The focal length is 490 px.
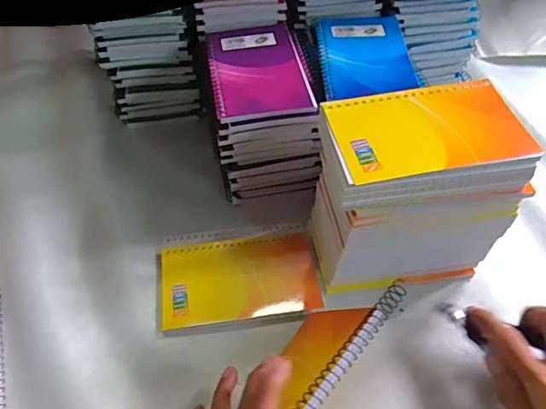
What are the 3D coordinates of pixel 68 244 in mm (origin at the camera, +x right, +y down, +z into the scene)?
(-185, 36, 442)

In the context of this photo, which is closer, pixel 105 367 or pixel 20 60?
pixel 105 367

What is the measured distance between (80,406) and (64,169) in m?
0.253

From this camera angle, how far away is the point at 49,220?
457 millimetres

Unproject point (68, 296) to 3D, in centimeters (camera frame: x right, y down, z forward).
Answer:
(-17.0, 7.6, 40.6)

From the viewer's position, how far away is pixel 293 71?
0.433 metres

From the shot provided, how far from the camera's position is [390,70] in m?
0.432

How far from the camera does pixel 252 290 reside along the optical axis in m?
0.409

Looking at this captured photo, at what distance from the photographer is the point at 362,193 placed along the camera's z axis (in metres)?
0.311

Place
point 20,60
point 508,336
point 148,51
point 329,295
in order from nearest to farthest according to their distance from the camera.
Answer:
point 508,336 < point 329,295 < point 148,51 < point 20,60

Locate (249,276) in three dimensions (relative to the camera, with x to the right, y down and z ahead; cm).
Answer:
(-2.0, 6.2, 41.8)

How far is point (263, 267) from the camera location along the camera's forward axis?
1.387 ft

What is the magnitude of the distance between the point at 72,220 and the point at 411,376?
0.329m

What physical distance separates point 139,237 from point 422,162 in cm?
26.6

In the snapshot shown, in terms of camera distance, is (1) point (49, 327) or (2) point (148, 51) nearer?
(1) point (49, 327)

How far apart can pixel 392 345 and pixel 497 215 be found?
0.418 feet

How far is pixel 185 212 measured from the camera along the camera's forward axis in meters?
0.478

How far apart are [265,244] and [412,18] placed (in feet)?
0.937

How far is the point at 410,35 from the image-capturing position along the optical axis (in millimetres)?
523

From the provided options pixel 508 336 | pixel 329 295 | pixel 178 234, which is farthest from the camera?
pixel 178 234

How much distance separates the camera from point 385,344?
37.9 centimetres

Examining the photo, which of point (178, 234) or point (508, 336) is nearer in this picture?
point (508, 336)
